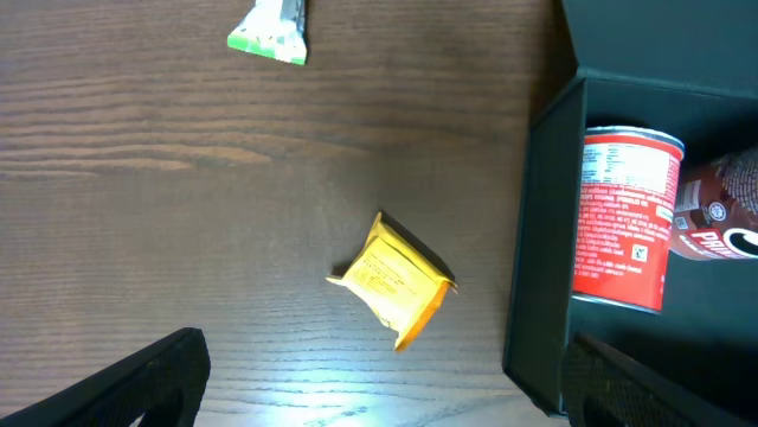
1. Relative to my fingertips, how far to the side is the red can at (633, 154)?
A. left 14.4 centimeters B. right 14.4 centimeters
B
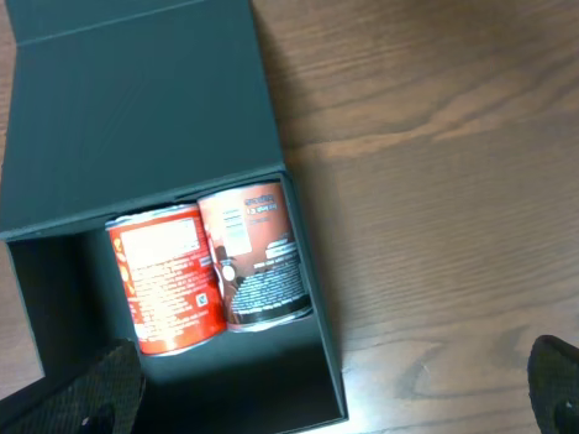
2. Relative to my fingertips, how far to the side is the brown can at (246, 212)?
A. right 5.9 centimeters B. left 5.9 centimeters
B
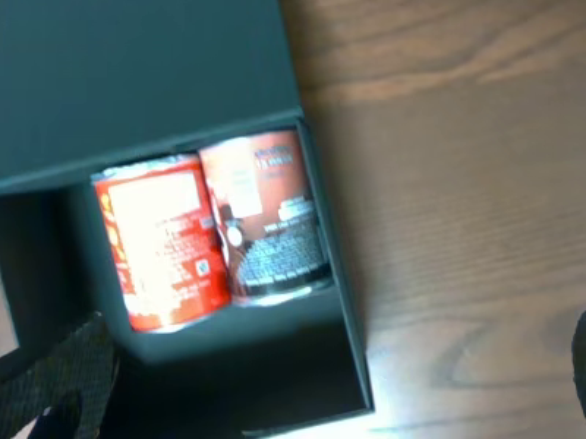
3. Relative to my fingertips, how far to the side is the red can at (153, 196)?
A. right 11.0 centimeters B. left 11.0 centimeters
B
